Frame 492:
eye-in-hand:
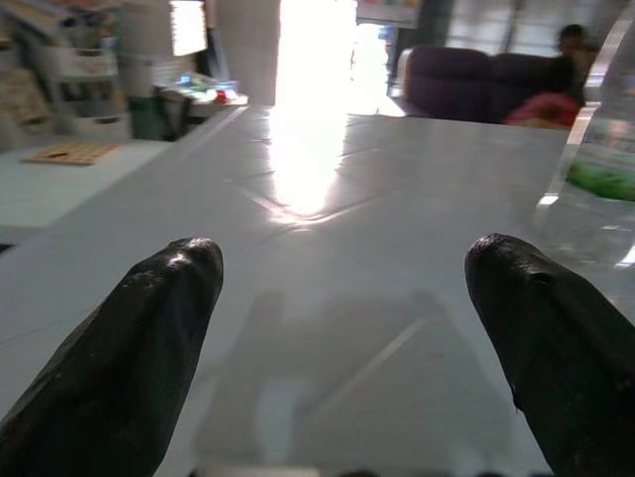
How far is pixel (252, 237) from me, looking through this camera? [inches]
10.8
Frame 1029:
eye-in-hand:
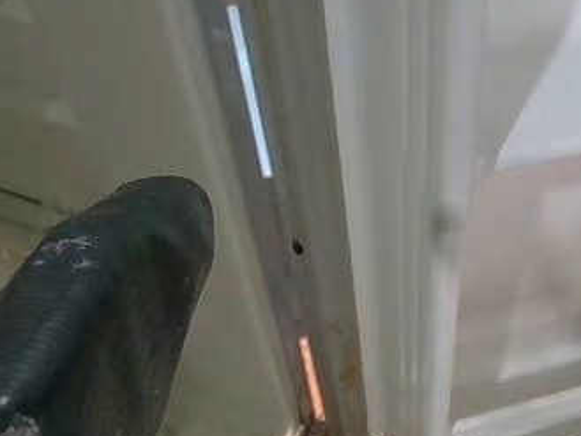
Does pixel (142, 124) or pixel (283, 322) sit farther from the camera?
pixel (283, 322)
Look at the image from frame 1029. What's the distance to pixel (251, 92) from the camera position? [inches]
12.6
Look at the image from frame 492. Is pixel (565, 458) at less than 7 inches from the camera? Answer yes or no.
yes
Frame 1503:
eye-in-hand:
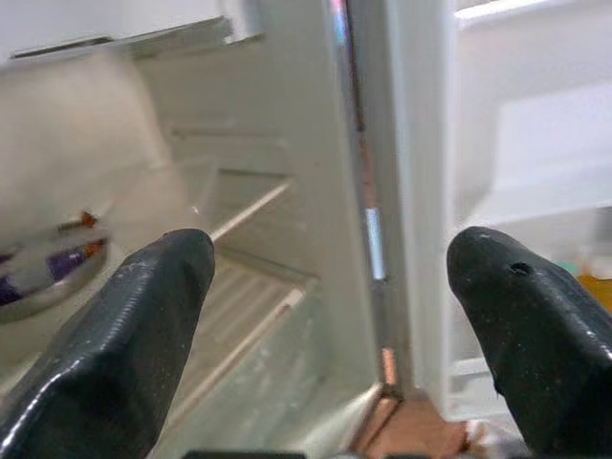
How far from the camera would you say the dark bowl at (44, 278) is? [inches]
14.6
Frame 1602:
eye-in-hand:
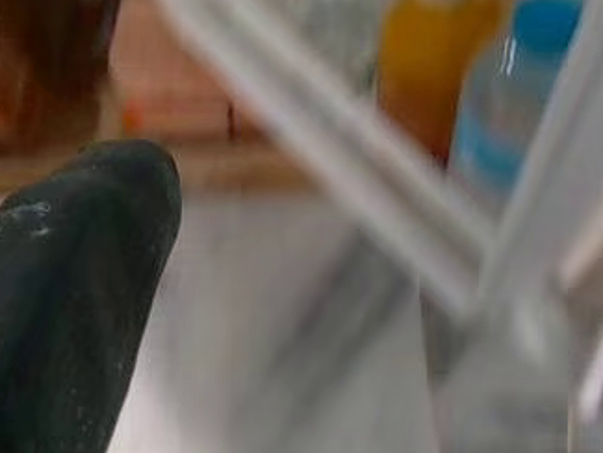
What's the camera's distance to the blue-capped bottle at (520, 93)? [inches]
12.5
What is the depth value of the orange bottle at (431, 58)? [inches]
14.5
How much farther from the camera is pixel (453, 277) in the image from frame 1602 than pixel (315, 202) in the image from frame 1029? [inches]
2.3
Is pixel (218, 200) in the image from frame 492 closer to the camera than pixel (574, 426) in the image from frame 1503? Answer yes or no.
no
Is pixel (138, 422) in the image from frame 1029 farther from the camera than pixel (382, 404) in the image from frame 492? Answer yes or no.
no
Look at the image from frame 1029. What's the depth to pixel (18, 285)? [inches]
2.7
